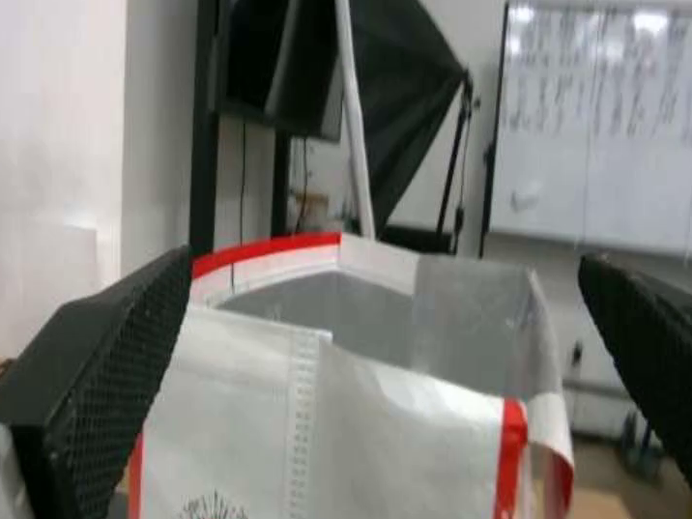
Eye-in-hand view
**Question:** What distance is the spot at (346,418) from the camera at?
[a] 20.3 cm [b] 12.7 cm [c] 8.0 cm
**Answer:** a

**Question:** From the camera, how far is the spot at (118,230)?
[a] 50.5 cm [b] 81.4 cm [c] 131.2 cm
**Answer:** b

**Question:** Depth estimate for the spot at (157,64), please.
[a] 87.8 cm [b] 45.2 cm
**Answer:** a

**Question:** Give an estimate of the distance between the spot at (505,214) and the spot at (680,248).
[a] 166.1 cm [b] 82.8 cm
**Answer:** b

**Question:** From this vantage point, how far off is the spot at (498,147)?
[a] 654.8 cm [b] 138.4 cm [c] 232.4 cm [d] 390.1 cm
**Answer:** c

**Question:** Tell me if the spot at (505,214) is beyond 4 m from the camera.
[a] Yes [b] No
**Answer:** b

